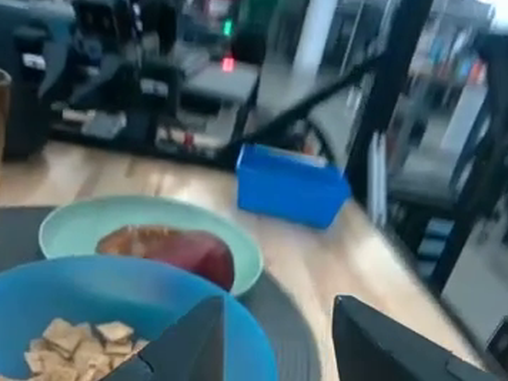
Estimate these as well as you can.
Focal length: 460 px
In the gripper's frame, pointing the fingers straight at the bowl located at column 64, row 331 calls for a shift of 123 mm to the left and 105 mm down.
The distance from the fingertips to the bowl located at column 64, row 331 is 228 mm.
